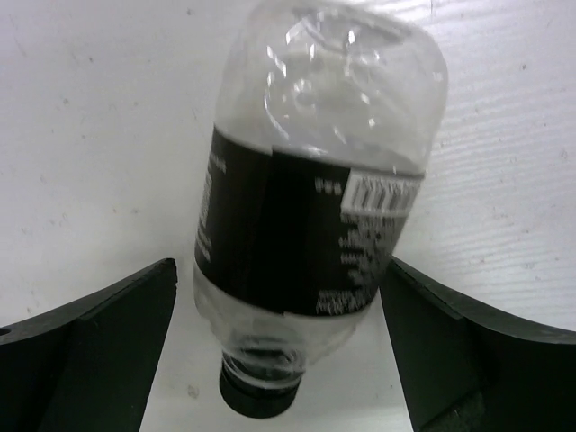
Taking the point at x=550, y=62 as the reference, the point at x=159, y=238 is farther away by 3.4 cm.
Taking the point at x=494, y=57 as the reference, the point at x=94, y=289 is farther away by 4.3 cm.
Taking the point at x=73, y=355 as the reference, the point at x=335, y=247 is farther away by 2.2 cm.
Between the point at x=494, y=57 and the point at x=73, y=355, the distance is 15.6 cm.
